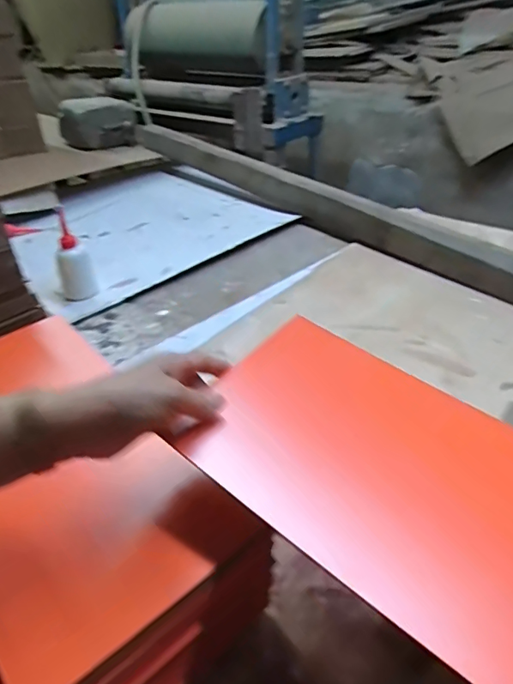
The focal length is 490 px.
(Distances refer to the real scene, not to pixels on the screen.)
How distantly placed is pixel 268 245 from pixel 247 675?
0.781 meters

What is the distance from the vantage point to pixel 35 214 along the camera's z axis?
125.2cm

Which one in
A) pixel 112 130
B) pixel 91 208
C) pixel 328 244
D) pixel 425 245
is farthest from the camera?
pixel 112 130

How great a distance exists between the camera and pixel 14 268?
0.689 m

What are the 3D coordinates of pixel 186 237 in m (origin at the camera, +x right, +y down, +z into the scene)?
(-0.162, -0.242, 1.109)

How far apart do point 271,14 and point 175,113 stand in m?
0.462

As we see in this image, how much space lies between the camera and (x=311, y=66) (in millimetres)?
1990

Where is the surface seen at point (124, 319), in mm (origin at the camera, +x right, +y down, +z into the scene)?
(-231, -40, 846)

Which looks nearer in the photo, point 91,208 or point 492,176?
point 91,208

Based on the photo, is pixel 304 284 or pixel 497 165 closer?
pixel 304 284

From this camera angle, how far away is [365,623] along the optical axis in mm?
440

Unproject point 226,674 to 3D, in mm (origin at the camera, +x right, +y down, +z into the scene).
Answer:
(-25, 267, 405)

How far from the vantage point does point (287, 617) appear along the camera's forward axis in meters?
0.440

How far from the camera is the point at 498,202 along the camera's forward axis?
1.686 m

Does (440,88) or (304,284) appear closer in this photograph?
(304,284)

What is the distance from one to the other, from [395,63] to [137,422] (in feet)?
7.104

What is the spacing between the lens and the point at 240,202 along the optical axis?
52.96 inches

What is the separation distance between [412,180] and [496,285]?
113.1 centimetres

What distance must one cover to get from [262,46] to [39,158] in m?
0.799

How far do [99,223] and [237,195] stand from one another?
1.301ft

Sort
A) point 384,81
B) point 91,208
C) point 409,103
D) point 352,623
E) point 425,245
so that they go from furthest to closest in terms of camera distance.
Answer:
point 384,81
point 409,103
point 91,208
point 425,245
point 352,623

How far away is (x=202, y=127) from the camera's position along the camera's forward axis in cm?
182.0

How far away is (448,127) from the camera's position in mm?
1606
